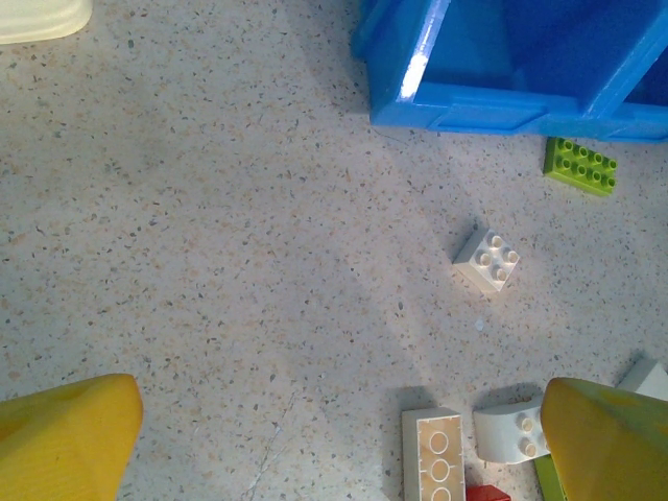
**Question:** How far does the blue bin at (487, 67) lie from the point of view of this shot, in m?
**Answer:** 0.318 meters

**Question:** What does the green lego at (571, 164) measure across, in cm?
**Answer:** 3.1 centimeters

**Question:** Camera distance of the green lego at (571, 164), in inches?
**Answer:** 12.6 inches

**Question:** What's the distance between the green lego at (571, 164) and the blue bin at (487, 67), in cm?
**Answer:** 10.1 centimeters

